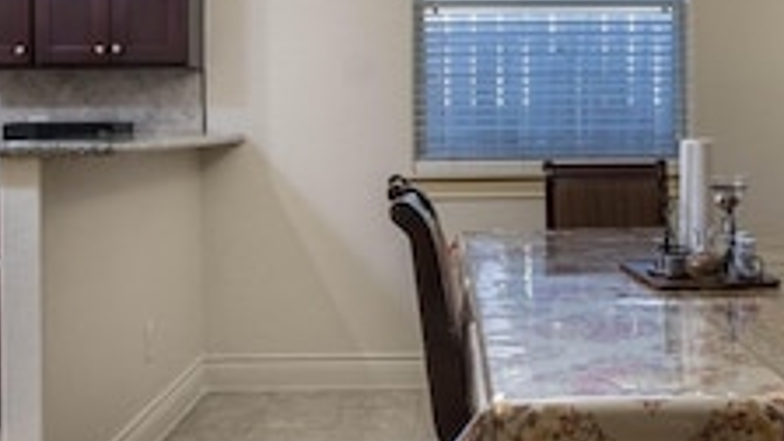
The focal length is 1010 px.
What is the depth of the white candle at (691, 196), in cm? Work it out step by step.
Opposite edges: (695, 137), (692, 255)
True size ≈ 25.6 cm
Size in pixels = sqrt((695 - 692)^2 + (255 - 137)^2) = 118 px
Distance = focal length * true size / size in pixels = 1010 * 25.6 / 118 = 219.1 cm
